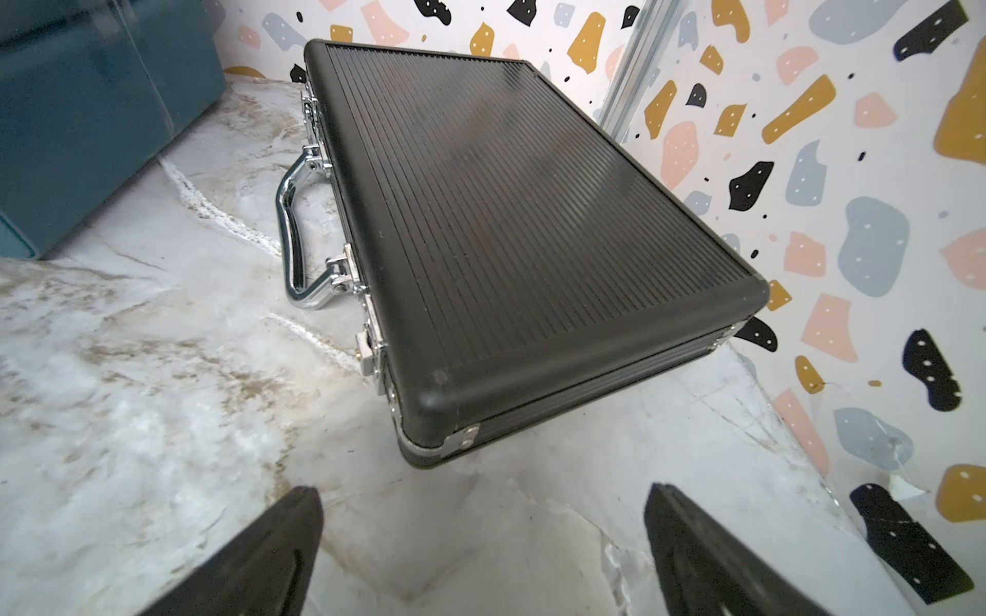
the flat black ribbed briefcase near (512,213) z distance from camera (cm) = 17.7
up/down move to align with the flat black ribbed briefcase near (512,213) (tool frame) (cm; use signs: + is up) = 4.8
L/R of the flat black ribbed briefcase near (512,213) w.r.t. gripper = right
